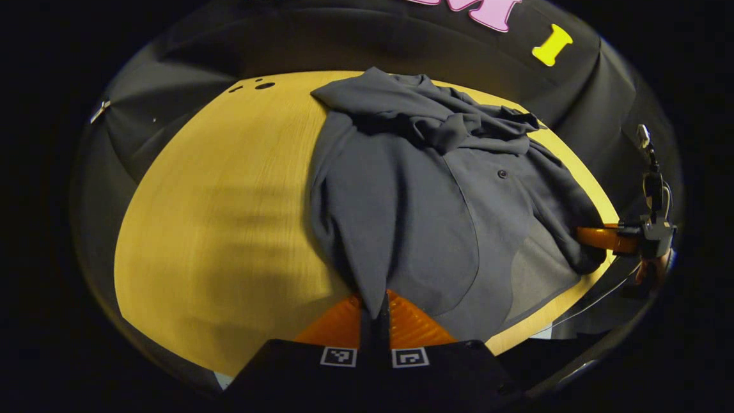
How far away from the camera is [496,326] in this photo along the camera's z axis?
0.371ft

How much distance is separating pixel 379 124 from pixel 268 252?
0.701 feet

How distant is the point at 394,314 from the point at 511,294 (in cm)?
11.5

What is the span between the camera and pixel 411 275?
0.135 m

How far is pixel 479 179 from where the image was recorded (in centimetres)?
20.4

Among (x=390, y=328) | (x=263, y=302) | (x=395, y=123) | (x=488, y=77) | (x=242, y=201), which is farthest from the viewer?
(x=488, y=77)

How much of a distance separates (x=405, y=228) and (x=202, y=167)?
26.3 cm

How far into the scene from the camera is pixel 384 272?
0.136 m

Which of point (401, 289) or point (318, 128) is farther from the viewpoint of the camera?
point (318, 128)

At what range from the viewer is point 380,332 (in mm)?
86

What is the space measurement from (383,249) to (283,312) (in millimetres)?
92

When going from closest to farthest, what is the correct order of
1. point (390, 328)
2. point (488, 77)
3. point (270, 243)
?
1. point (390, 328)
2. point (270, 243)
3. point (488, 77)

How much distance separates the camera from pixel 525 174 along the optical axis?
22.0 centimetres

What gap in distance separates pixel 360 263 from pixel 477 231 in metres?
0.109

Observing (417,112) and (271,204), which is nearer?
(271,204)

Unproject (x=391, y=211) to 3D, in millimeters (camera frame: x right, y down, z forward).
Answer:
(21, 5, 170)

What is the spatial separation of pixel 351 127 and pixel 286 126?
0.337ft

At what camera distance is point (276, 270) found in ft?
0.453

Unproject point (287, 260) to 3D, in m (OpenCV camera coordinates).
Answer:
(-0.062, 0.047, 0.144)

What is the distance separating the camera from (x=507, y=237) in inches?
6.34

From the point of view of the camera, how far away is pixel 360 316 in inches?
4.02

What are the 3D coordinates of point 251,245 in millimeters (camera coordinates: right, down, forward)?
(-96, 36, 148)

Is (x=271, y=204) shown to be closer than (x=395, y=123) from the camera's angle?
Yes
